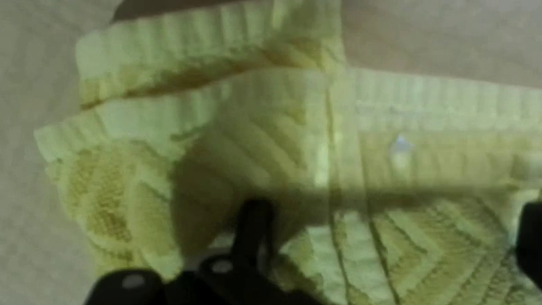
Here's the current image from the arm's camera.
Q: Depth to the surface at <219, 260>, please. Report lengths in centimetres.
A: Roughly 11.9 centimetres.
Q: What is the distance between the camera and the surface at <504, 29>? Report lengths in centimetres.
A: Depth: 15.6 centimetres.
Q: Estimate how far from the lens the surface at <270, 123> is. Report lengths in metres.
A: Maybe 0.158 metres.
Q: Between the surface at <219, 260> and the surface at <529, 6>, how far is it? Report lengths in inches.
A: About 4.7 inches.
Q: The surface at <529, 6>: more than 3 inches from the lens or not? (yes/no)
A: Yes.
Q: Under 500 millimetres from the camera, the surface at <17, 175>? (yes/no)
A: Yes.
